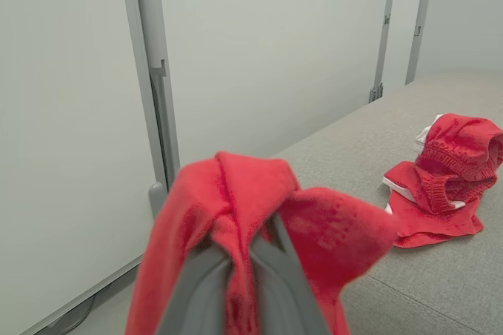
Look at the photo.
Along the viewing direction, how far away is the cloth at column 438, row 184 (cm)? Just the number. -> 42.8
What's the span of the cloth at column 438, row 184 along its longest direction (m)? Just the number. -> 0.169
